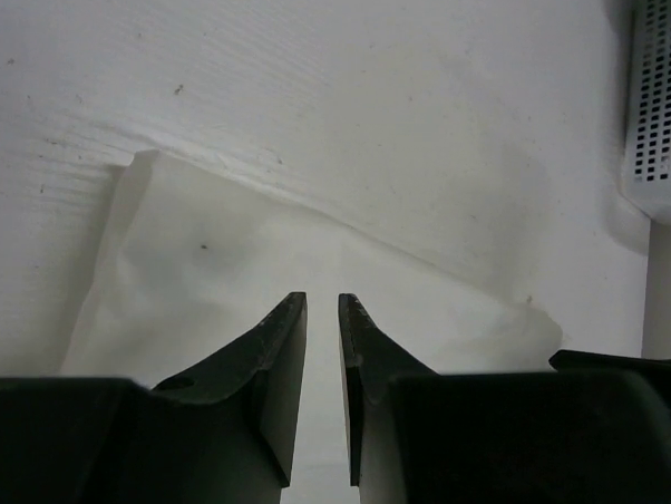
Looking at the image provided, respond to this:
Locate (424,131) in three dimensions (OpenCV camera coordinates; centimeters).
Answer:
(5.7, -7.8, 28.1)

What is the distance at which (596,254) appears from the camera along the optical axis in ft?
1.629

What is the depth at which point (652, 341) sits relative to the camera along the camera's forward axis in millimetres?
664

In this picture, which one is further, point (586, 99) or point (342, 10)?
point (586, 99)

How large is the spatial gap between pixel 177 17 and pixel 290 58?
0.056m

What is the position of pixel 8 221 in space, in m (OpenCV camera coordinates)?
(-0.107, -0.010, 0.141)

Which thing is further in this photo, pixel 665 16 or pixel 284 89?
pixel 665 16

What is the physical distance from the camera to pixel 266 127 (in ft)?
0.670

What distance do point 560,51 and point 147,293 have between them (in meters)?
0.432

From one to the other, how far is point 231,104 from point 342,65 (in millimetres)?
74

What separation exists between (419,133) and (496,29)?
0.134m

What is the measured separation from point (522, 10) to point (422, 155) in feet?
0.628

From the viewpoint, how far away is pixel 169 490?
41 mm

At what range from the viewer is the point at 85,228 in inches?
6.12

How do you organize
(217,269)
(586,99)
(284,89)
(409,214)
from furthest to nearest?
1. (586,99)
2. (409,214)
3. (284,89)
4. (217,269)

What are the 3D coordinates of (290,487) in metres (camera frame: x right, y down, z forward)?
(-0.023, 0.121, 0.220)

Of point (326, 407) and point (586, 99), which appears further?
point (586, 99)

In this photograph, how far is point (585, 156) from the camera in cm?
46.3

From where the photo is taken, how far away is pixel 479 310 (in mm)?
333

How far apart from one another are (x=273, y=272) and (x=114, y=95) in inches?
3.89

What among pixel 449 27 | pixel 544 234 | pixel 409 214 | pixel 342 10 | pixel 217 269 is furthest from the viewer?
pixel 544 234

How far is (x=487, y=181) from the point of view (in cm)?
33.5

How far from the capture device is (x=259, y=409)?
0.066m
